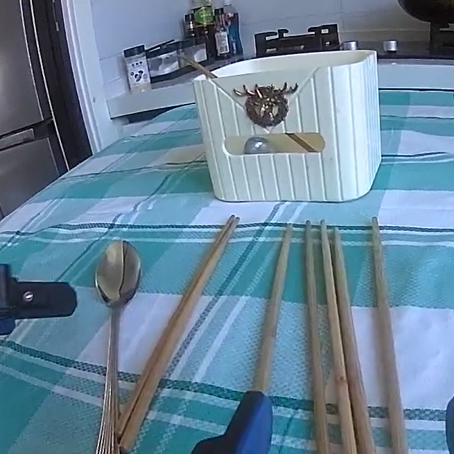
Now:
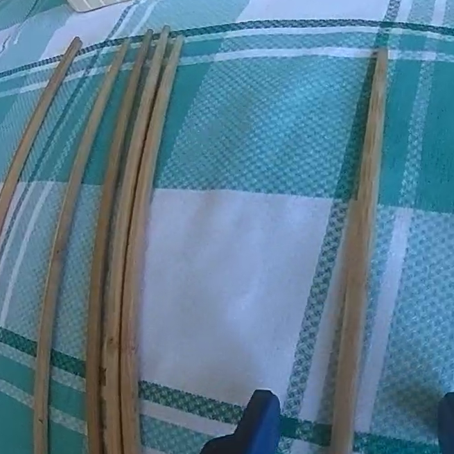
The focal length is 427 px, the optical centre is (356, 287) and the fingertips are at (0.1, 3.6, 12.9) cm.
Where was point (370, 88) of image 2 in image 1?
out of view
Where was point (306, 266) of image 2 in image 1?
out of view
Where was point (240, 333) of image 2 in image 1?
[438, 375]
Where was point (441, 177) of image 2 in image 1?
out of view
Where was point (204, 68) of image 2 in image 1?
[363, 248]
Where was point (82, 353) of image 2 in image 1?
[303, 395]
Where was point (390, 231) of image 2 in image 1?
out of view
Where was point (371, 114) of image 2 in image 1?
out of view
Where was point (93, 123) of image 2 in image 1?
[283, 267]
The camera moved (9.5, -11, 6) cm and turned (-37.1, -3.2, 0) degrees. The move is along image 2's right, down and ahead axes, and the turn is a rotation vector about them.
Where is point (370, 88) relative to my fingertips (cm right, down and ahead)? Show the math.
Match in image 1: out of view, so can't triangulate
Estimated depth ≈ 16.1 cm
Right of the camera ≈ 0.6 cm
Down from the camera ≈ -8.1 cm
Offset = (right, down, depth) - fingertips = (0.6, -8.1, 16.1) - (0.1, 3.6, 12.9) = (0.5, -11.7, 3.2) cm
If I closed now, would that point be between the fingertips? no
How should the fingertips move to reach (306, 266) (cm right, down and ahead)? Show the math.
Match in image 1: out of view, so can't triangulate
Estimated depth ≈ 14.2 cm
Right of the camera = (x - centre x) * depth / focal length = (306 - 356) * 14.2 / 427 = -1.7 cm
Down from the camera = (y - centre y) * depth / focal length = (266 - 287) * 14.2 / 427 = -0.7 cm
Offset = (right, down, depth) - fingertips = (-1.7, -0.7, 14.2) - (0.1, 3.6, 12.9) = (-1.8, -4.3, 1.3) cm
If I closed now, would that point be between the fingertips? no
